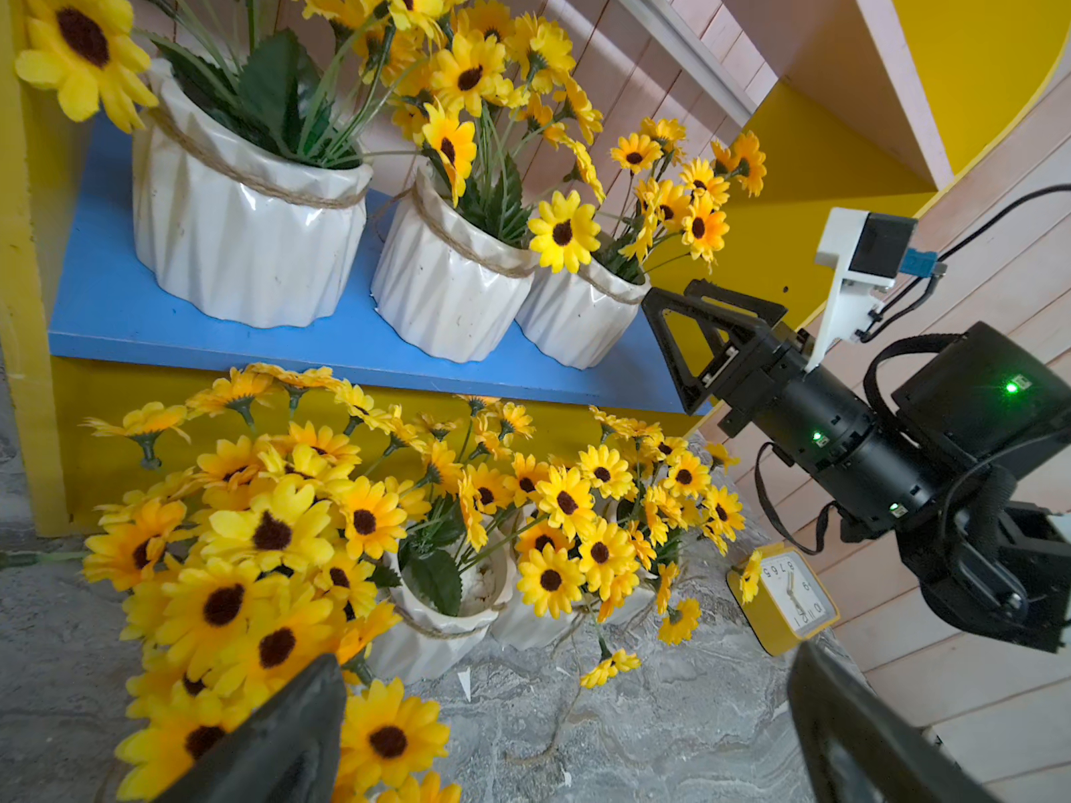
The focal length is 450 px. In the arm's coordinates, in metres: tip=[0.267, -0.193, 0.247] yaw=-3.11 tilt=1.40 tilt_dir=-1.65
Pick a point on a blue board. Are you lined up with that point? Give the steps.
Blue board: at (116, 319)
Where the gripper would land, going straight down: (425, 778)
Error right in the picture ≈ -0.164 m
Error up in the picture ≈ 0.125 m
Picture right, in the arm's axes = (cos(yaw), sin(yaw)) = (cos(-3.11), sin(-3.11)) = (-1.000, -0.032)
Picture up, in the arm's axes = (-sin(yaw), cos(yaw)) = (0.032, -1.000)
Move = error right · picture right + error up · picture up = -0.164 · (-1.000, -0.032) + 0.125 · (0.032, -1.000) = (0.168, -0.120) m
Target = tip + move = (0.267, -0.193) + (0.168, -0.120) = (0.435, -0.313) m
Length of the move = √(0.168² + (-0.120)²) = 0.206 m
Lined up (within 0.02 m)? 0.206 ≥ 0.02, so no
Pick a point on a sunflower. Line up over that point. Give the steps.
Sunflower: at (566, 227)
Where the gripper would land, going straight down: (425, 778)
Error right in the picture ≈ -0.012 m (as if seen from straight overhead; perspective puts the point's pixel right of the landing spot)
Error up in the picture ≈ 0.197 m
Picture right, in the arm's axes = (cos(yaw), sin(yaw)) = (cos(-3.11), sin(-3.11)) = (-1.000, -0.032)
Picture up, in the arm's axes = (-sin(yaw), cos(yaw)) = (0.032, -1.000)
Move = error right · picture right + error up · picture up = -0.012 · (-1.000, -0.032) + 0.197 · (0.032, -1.000) = (0.018, -0.197) m
Target = tip + move = (0.267, -0.193) + (0.018, -0.197) = (0.285, -0.390) m
Length of the move = √(0.018² + (-0.197)²) = 0.198 m
Lined up before moving (within 0.02 m)? 0.198 ≥ 0.02, so no
